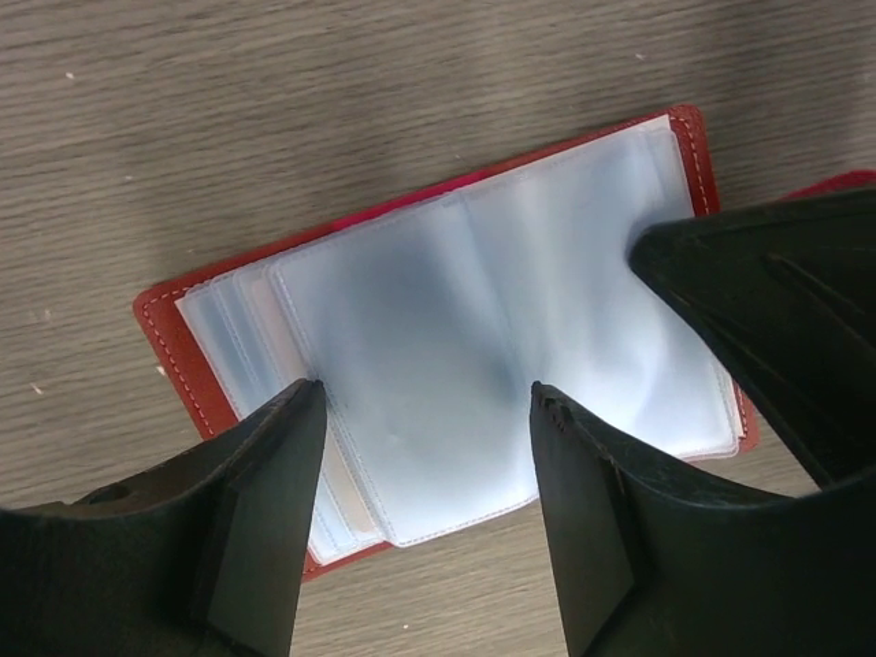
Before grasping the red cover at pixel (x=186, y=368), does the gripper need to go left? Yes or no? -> Yes
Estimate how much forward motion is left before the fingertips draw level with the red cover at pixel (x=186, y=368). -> The red cover at pixel (x=186, y=368) is 0.4 inches ahead.
